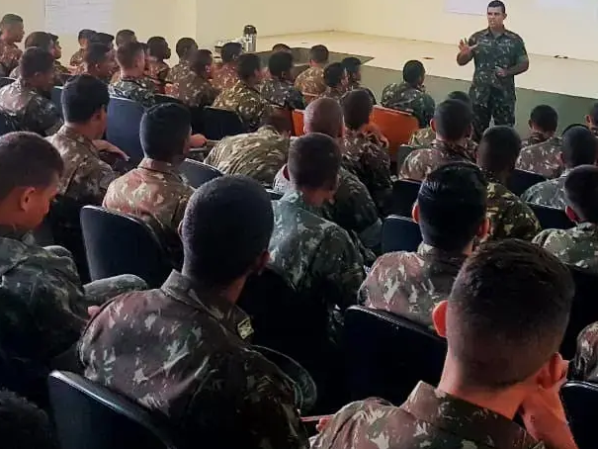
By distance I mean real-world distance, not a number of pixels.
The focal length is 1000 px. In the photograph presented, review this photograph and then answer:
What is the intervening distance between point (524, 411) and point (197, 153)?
3.95m

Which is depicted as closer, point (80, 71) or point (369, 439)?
point (369, 439)

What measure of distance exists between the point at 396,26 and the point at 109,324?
1214 cm

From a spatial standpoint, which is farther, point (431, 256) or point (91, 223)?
point (91, 223)

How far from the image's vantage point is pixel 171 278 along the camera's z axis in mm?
2170

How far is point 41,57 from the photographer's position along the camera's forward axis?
5741 millimetres

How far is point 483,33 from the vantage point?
332 inches

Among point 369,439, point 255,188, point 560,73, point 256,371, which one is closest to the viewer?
point 369,439

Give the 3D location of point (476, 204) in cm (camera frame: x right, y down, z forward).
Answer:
(48, -5, 270)

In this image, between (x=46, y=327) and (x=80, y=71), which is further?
(x=80, y=71)

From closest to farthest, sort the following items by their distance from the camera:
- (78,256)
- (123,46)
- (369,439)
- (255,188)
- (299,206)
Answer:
(369,439) < (255,188) < (299,206) < (78,256) < (123,46)

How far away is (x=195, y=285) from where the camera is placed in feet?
7.06

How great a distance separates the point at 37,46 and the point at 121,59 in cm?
63

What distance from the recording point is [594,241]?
324 centimetres

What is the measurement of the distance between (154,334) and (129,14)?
33.1 feet

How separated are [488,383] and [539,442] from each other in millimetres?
204

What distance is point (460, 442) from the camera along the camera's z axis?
1.53m

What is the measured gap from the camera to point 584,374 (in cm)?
238

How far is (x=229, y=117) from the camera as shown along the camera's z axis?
6115mm

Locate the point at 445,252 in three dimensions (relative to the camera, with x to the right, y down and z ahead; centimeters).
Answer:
(40, 8, 272)

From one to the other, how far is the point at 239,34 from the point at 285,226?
9878 mm

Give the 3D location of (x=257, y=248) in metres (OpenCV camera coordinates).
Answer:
(-0.09, 0.05, 2.22)

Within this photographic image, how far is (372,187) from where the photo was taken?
5.06 m
